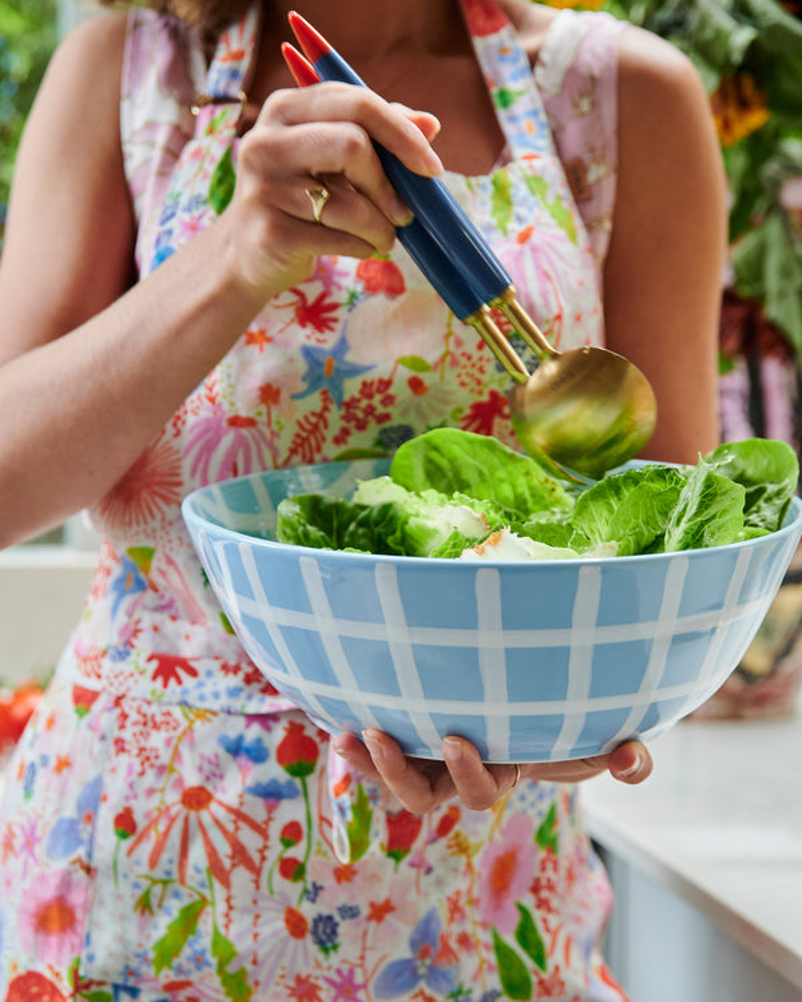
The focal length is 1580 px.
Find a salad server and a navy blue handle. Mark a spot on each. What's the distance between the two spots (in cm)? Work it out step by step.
Salad server: pixel (475, 283), depth: about 68.8 cm
Navy blue handle: pixel (432, 218), depth: about 67.1 cm
Gap across the image: about 3.2 cm
Depth gap = 68.8 - 67.1 = 1.7 cm
Straight-line distance = sqrt(gap across the image^2 + depth gap^2) = sqrt(3.2^2 + 1.7^2) = 3.6 cm
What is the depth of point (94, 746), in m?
0.849
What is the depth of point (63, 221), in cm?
85.2
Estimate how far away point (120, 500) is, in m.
0.843
